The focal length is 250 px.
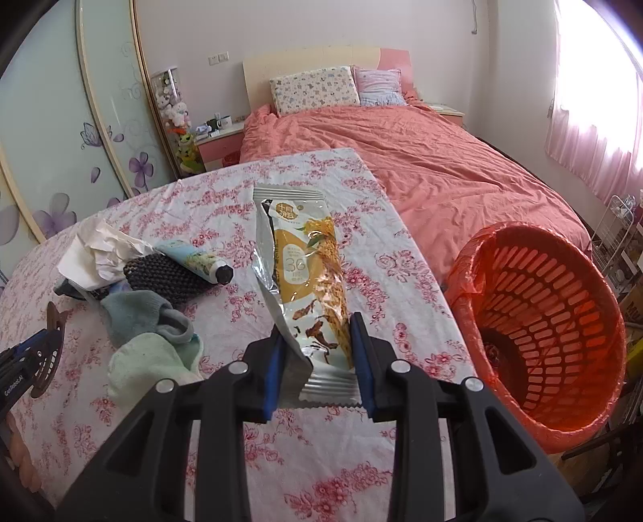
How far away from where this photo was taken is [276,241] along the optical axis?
0.13m

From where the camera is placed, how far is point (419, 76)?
179.4cm

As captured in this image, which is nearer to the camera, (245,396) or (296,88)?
(245,396)

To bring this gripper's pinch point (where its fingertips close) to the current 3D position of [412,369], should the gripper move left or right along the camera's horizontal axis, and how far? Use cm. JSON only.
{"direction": "right", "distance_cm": 3.1}

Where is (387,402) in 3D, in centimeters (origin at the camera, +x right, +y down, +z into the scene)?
(2.1, 4.4, 6.7)

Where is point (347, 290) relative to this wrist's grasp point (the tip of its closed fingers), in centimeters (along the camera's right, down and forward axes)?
(2.1, -1.4, 6.7)

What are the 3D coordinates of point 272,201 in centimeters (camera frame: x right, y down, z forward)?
(-3.1, -4.0, 15.6)

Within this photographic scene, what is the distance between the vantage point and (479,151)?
1.03 metres

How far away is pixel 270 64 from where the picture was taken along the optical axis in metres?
1.51

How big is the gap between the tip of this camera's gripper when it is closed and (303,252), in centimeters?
4.3

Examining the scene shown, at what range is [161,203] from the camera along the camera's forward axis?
1.115 ft

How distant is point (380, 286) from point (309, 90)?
1944mm

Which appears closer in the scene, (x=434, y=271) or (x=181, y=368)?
(x=181, y=368)

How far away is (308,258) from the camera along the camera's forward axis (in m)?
0.13

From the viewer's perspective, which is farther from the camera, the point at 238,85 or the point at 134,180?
the point at 238,85

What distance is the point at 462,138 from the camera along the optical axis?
116.9 centimetres

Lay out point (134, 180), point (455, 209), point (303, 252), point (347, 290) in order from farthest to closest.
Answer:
1. point (134, 180)
2. point (455, 209)
3. point (347, 290)
4. point (303, 252)

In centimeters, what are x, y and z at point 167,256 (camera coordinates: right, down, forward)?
(-15.7, -0.6, 22.1)

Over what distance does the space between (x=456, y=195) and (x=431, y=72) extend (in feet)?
6.92

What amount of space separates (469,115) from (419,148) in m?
2.04

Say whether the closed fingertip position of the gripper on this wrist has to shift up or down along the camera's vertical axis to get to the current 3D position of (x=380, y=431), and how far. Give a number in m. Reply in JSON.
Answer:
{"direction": "down", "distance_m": 0.065}

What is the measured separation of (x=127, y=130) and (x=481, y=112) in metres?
3.57

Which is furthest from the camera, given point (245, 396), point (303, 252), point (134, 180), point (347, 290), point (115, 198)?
point (134, 180)

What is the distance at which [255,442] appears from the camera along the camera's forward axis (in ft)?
0.39

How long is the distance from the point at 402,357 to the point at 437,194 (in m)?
0.73

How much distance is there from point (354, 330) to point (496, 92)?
318.5 centimetres

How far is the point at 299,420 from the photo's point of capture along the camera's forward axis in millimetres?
130
